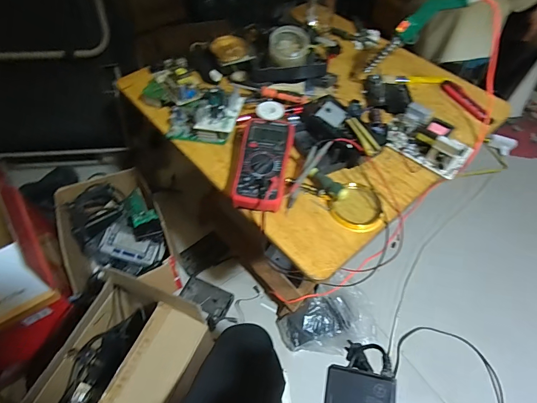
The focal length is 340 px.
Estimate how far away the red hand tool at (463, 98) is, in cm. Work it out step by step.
Edges: (442, 82), (485, 117)
True size across the view: about 12.6 cm
Apparent size = sqrt((485 - 442)^2 + (117 - 82)^2) = 55 px
Distance from the camera = focal length * true size / apparent size = 340 * 12.6 / 55 = 77.9 cm
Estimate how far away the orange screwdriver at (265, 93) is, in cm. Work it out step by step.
Edges: (230, 84), (309, 100)
True size across the view: about 17.4 cm
Apparent size = sqrt((309 - 230)^2 + (100 - 84)^2) = 81 px
Distance from the camera = focal length * true size / apparent size = 340 * 17.4 / 81 = 73.0 cm
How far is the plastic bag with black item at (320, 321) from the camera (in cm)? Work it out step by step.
Edges: (281, 339), (371, 312)
True size across the view: about 26.7 cm
Apparent size = sqrt((371 - 281)^2 + (339 - 312)^2) = 94 px
Distance from the camera = focal length * true size / apparent size = 340 * 26.7 / 94 = 96.6 cm
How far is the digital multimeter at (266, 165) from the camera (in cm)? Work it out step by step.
Edges: (268, 121), (253, 210)
True size across the view: about 16.3 cm
Apparent size = sqrt((268 - 253)^2 + (210 - 121)^2) = 90 px
Distance from the camera = focal length * true size / apparent size = 340 * 16.3 / 90 = 61.6 cm
